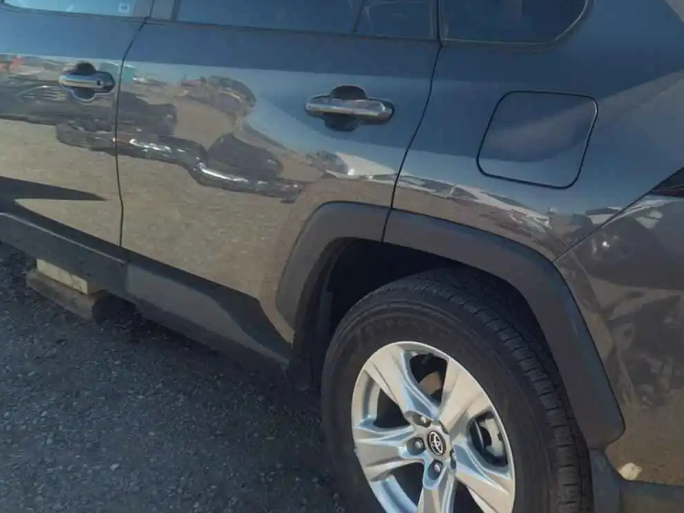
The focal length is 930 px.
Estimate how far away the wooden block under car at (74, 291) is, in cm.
371.5
